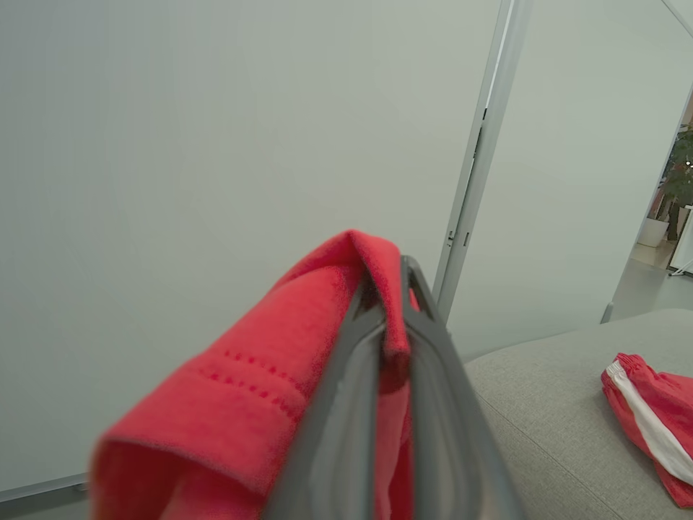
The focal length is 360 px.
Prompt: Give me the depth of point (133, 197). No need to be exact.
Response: ~48 centimeters

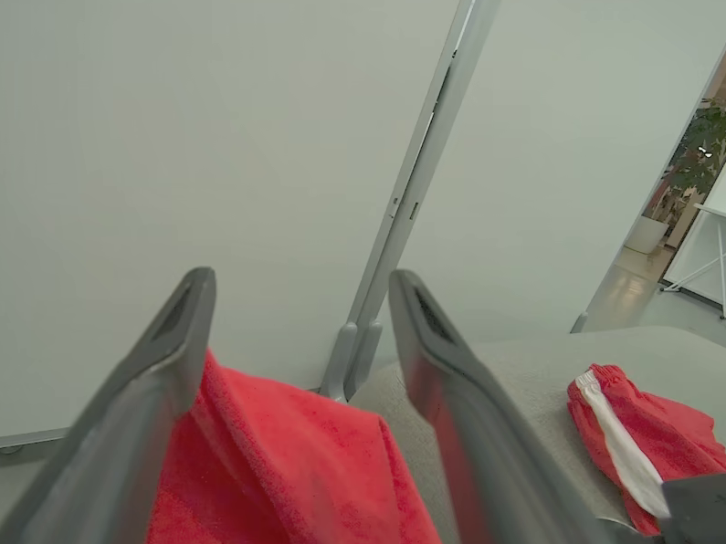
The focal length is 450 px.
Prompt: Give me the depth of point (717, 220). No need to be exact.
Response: ~370 centimeters

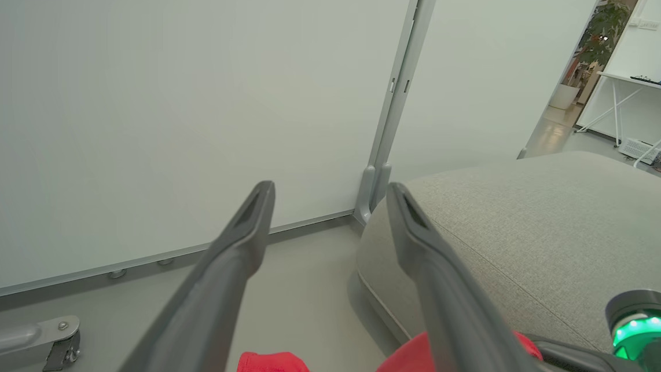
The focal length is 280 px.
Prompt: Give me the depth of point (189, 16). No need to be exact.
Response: ~43 centimeters

